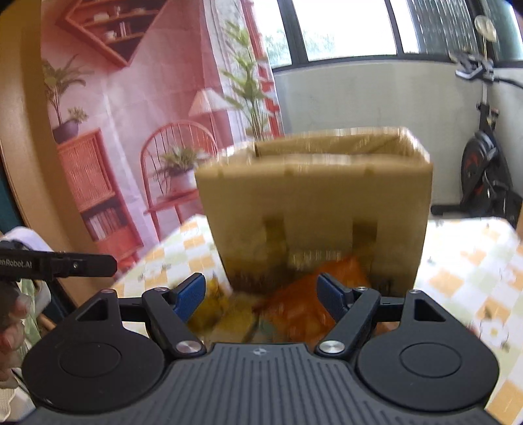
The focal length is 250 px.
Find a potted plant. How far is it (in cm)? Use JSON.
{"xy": [178, 162], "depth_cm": 108.2}
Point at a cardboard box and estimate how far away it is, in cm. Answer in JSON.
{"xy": [286, 204], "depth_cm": 27.8}
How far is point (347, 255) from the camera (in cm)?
27.6
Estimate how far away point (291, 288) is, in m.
0.247
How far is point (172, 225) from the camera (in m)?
1.125
